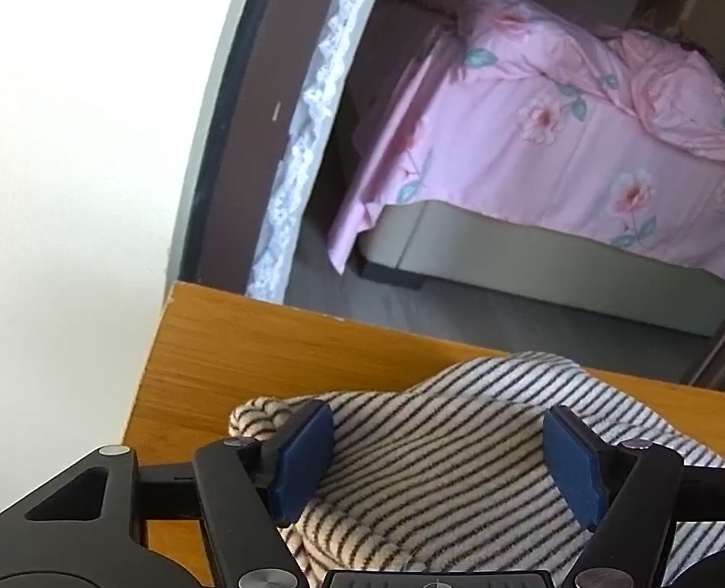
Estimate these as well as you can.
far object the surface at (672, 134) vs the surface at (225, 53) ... The surface at (672, 134).
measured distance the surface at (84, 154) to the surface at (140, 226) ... 2.4 in.
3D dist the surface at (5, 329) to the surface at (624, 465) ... 17.7 in.
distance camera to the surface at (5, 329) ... 15.5 in.
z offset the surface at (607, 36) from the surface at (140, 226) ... 32.4 in.
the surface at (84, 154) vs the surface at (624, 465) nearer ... The surface at (624, 465).
